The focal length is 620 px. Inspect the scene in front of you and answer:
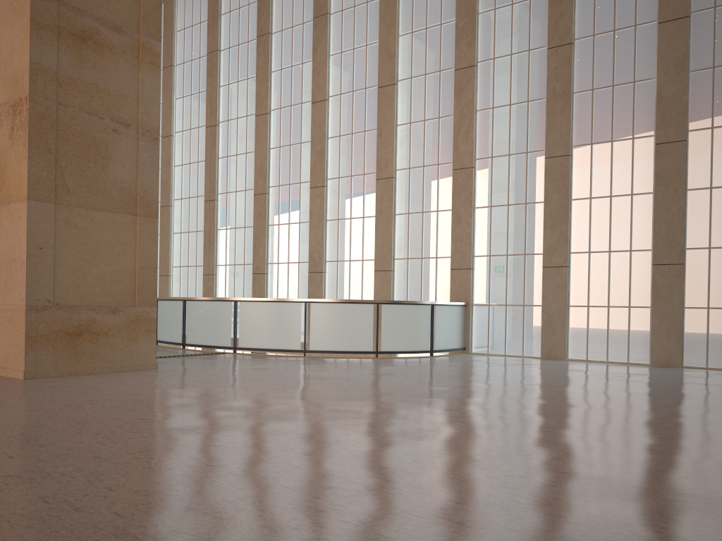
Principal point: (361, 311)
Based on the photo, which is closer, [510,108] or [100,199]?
[100,199]

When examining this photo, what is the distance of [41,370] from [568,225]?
15.2m

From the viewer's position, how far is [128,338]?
14053mm

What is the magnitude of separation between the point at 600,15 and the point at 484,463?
1786cm

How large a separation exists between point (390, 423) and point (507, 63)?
16599 mm

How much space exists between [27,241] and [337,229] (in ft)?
46.6

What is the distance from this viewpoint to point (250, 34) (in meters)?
28.1

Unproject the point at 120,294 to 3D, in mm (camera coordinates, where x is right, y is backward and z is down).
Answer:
(-5351, -13907, -370)

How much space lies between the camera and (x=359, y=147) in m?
24.5

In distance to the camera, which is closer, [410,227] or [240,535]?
[240,535]

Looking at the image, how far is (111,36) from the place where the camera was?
1359cm

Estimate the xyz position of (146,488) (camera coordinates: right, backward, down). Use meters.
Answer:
(-1.78, -5.18, 1.47)

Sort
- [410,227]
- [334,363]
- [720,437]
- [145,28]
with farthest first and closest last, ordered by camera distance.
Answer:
[410,227], [334,363], [145,28], [720,437]

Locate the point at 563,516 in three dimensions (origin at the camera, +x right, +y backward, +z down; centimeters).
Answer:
(151, -467, 154)

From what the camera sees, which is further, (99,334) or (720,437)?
(99,334)

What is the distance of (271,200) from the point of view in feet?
89.5

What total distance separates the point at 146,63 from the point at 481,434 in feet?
38.3

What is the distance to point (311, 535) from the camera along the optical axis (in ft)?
13.7

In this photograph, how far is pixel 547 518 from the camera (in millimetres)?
4611

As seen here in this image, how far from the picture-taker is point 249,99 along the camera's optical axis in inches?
1107

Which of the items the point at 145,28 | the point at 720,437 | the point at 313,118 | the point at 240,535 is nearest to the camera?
the point at 240,535

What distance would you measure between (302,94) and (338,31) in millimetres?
2904

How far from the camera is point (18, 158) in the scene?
12.4 metres
